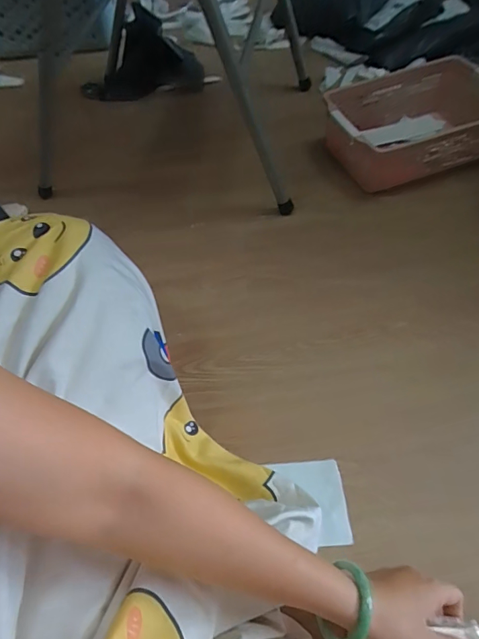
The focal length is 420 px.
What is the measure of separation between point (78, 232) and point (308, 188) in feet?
1.657

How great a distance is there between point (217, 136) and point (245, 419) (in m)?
0.614

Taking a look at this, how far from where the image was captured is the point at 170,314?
661mm

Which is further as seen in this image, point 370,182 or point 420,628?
point 370,182

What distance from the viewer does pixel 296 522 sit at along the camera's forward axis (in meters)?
0.424

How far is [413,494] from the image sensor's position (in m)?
0.510

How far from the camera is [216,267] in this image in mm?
720

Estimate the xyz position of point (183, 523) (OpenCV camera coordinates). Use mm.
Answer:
(-39, 143, 277)

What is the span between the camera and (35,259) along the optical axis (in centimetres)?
43.6

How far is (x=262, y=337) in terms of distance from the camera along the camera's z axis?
0.637 m

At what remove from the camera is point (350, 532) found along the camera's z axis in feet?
1.558

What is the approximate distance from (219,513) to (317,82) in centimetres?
101.6

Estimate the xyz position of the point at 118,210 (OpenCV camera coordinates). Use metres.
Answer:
(-0.244, -0.213, 0.852)

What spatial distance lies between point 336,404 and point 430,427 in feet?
0.412

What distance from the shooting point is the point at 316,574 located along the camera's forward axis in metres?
0.314

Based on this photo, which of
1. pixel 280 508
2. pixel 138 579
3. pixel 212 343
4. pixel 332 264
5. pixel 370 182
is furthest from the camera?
pixel 370 182

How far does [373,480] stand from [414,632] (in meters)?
0.198

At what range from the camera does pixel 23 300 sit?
0.410 metres

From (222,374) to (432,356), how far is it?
30.1cm

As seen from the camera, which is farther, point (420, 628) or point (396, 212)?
point (396, 212)

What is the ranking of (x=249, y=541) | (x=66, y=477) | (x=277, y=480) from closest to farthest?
(x=66, y=477) < (x=249, y=541) < (x=277, y=480)

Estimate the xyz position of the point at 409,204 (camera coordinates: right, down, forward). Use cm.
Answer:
(30.1, -20.0, 79.9)

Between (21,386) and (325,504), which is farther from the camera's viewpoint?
(325,504)
